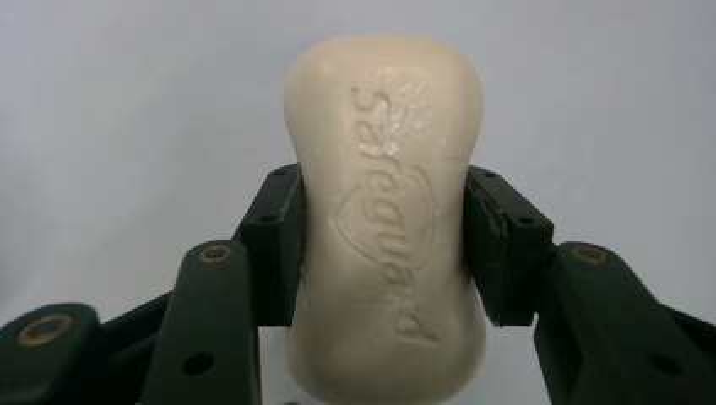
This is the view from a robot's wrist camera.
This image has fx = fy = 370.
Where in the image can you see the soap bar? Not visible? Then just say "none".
(384, 220)
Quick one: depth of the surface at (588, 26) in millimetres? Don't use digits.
one hundred eighty-one millimetres
